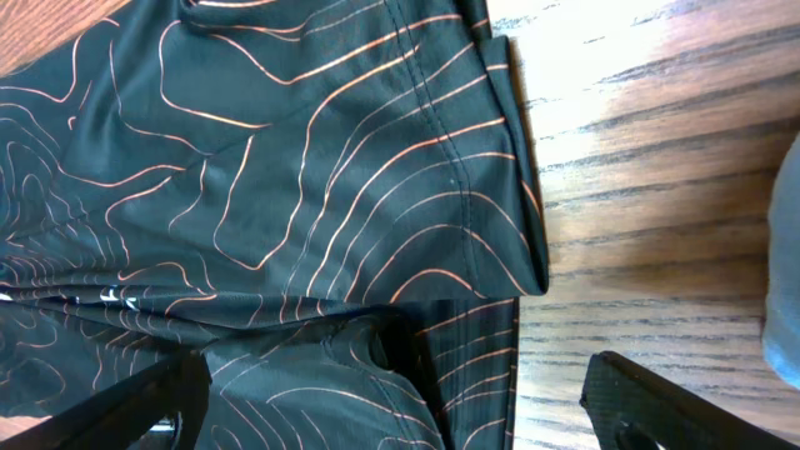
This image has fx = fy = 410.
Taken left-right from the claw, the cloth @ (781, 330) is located 8.4 cm to the right.
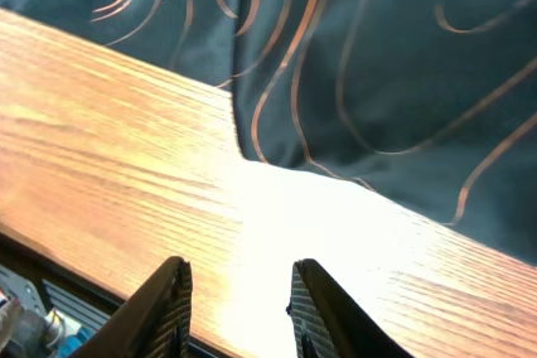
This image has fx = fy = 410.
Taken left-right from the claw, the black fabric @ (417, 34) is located 5.6 cm to the right.
